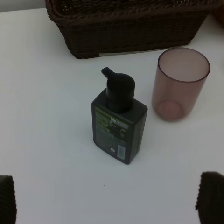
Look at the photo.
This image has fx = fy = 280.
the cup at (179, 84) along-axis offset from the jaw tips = 25 centimeters
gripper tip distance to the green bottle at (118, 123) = 21 centimeters
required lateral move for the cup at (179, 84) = Right
